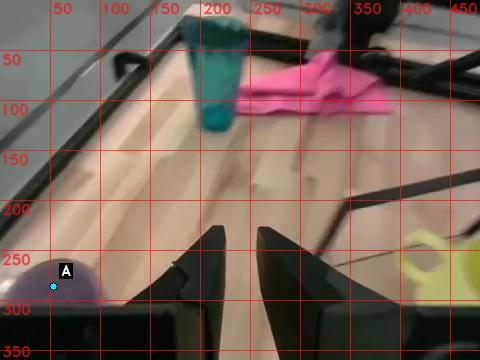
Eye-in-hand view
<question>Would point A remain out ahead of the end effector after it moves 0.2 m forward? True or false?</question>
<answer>false</answer>
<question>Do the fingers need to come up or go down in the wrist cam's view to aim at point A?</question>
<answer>down</answer>
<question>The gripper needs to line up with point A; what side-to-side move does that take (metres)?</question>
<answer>left 0.156 m</answer>
